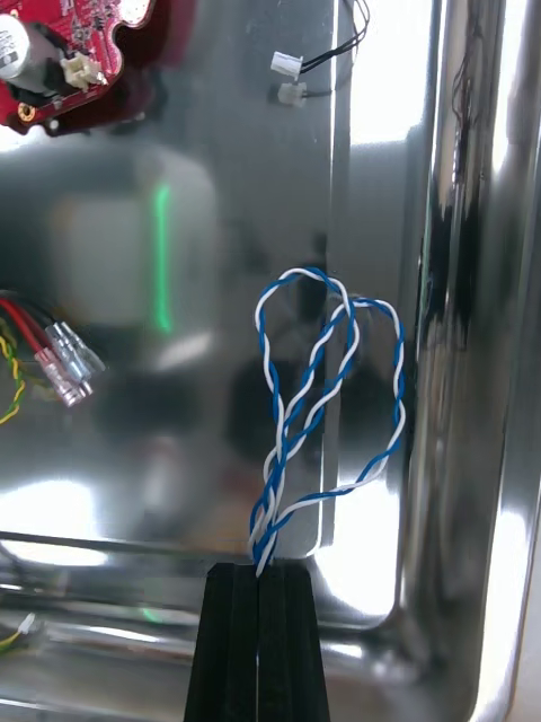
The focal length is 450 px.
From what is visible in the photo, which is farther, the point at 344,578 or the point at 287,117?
the point at 344,578

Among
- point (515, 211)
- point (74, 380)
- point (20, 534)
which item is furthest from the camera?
point (20, 534)

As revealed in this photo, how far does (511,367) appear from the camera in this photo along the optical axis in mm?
116

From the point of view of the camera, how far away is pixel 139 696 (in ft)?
0.513

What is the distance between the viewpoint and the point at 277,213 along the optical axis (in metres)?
0.143

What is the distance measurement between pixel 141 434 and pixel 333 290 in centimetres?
8.6

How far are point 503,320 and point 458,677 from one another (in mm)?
112

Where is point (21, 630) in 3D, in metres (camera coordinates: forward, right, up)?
(0.176, -0.096, -0.108)

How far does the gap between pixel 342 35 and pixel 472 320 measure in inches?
3.67

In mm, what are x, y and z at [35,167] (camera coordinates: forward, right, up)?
(152, -78, 66)

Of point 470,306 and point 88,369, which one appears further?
point 88,369

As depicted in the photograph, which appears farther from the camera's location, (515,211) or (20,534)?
(20,534)

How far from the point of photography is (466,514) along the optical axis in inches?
5.31

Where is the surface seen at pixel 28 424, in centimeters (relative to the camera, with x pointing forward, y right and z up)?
(17.0, -8.9, -2.5)

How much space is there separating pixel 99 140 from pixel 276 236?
0.067 meters

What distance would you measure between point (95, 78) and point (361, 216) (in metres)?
0.088

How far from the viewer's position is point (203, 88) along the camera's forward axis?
13.9 cm

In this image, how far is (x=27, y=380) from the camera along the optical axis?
6.56 inches

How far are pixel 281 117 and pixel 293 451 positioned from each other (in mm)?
107

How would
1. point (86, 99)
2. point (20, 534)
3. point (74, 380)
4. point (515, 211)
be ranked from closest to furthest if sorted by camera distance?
point (515, 211)
point (86, 99)
point (74, 380)
point (20, 534)

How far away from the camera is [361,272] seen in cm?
14.3

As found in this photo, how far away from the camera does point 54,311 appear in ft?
0.526

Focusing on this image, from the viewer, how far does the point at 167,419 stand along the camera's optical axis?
161 mm
